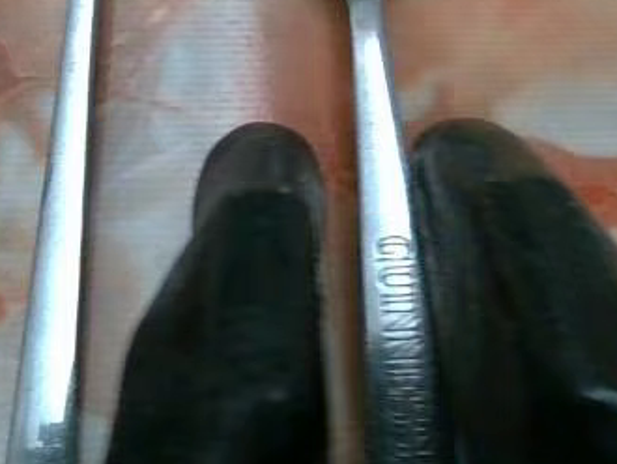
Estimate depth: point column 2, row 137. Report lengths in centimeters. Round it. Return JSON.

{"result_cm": 10}

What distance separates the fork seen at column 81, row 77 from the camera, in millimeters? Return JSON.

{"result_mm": 102}

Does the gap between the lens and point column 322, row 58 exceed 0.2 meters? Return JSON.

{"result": false}

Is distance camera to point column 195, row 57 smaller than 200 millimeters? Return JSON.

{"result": true}

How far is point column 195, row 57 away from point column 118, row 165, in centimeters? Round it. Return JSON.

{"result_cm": 2}

